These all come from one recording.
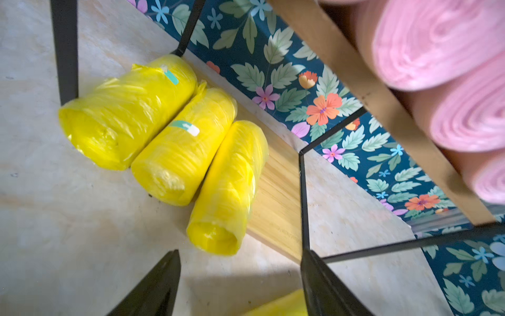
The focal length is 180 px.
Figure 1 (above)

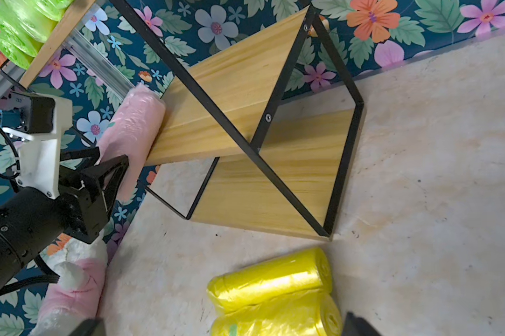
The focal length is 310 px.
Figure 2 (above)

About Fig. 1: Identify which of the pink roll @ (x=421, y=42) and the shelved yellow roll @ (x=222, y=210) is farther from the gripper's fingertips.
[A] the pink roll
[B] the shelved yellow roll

A

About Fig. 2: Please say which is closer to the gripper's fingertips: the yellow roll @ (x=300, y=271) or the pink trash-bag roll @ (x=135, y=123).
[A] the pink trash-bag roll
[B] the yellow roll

B

